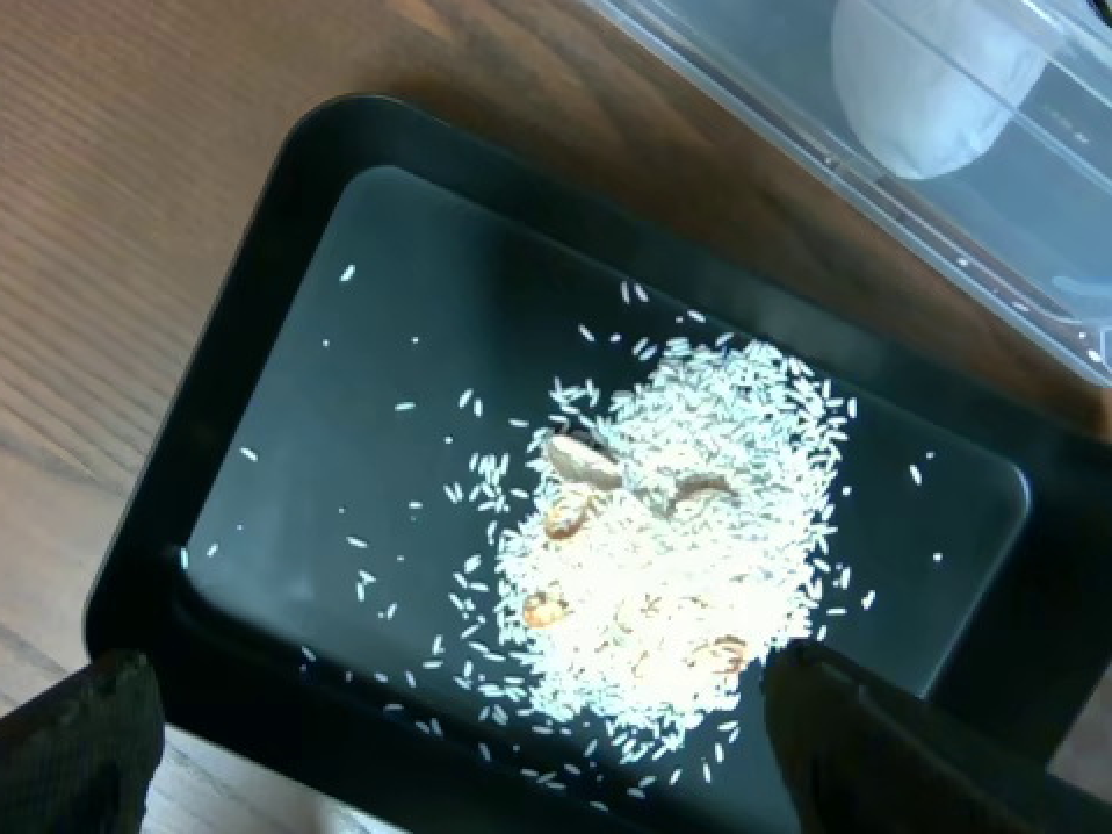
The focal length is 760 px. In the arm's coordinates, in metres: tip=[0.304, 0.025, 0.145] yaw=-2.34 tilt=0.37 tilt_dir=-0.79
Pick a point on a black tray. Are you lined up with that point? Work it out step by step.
Black tray: at (488, 254)
Where the gripper would land: (449, 482)
Offset right in the picture: about 0.012 m
Offset up in the picture: about 0.074 m
Picture right, in the arm's axes = (cos(yaw), sin(yaw)) = (cos(-2.34), sin(-2.34)) = (-0.696, -0.718)
Picture up, in the arm's axes = (-sin(yaw), cos(yaw)) = (0.718, -0.696)
Move = offset right * picture right + offset up * picture up = 0.012 * (-0.696, -0.718) + 0.074 * (0.718, -0.696) = (0.045, -0.060) m
Goal = tip + move = (0.304, 0.025) + (0.045, -0.060) = (0.349, -0.035) m
Distance to move = sqrt(0.045^2 + (-0.060)^2) = 0.075 m
Lined up (within 0.02 m)? 0.075 >= 0.02, so no
